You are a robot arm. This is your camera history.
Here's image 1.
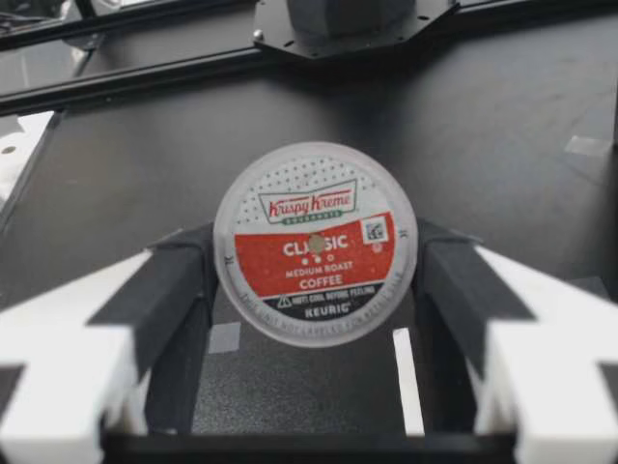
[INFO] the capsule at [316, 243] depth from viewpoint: 11.4 centimeters
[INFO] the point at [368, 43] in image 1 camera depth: 55.8 centimeters
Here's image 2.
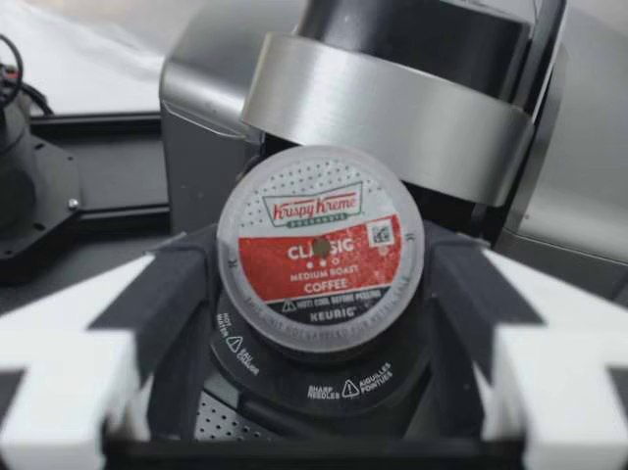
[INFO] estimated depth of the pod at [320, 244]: 11.4 centimeters
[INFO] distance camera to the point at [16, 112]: 56.3 centimeters
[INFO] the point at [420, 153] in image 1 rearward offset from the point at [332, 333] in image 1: 35.1 centimeters
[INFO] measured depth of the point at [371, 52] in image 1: 55.8 centimeters
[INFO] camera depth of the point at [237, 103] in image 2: 28.8 centimeters
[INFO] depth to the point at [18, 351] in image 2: 6.8 centimeters
